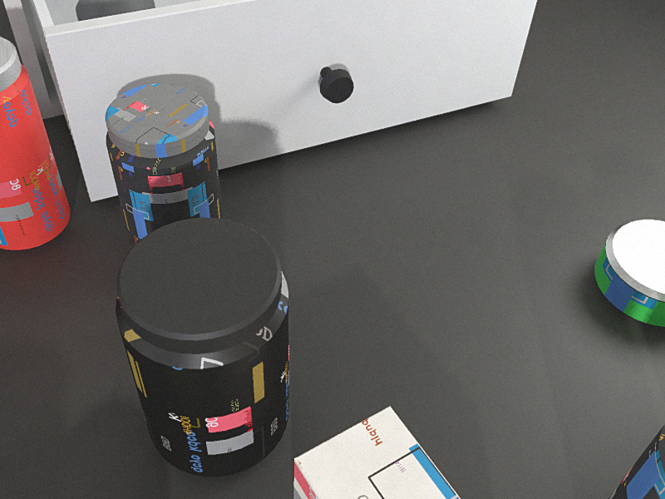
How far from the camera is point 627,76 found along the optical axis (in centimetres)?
75.5

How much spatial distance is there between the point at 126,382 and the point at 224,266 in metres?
0.16

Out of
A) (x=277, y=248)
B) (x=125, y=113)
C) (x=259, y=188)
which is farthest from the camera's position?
(x=259, y=188)

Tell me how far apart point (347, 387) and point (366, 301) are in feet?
0.25

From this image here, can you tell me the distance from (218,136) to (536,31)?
43.5 centimetres

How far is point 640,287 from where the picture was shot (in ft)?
1.65

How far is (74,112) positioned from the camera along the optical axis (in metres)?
0.50

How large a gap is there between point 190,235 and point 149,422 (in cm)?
11.7

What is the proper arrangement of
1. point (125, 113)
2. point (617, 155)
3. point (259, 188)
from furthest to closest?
point (617, 155)
point (259, 188)
point (125, 113)

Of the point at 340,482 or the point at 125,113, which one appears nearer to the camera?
the point at 340,482

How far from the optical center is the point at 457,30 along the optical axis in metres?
0.60

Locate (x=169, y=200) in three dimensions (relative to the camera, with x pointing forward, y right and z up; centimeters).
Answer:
(47.7, -11.0, 3.3)

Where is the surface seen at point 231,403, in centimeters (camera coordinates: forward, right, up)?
(36.6, -5.2, -8.0)

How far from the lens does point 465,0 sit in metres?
0.59

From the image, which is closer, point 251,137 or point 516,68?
point 251,137

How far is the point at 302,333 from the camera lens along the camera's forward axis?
1.649 ft

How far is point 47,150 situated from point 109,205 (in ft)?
0.27

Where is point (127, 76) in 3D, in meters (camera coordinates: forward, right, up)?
(0.503, -0.146, 0.123)

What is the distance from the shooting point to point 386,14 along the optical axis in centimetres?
56.2

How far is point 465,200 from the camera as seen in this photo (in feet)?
1.99

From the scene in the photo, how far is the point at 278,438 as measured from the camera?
435mm

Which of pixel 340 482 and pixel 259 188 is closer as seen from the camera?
pixel 340 482

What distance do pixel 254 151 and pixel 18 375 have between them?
256 millimetres
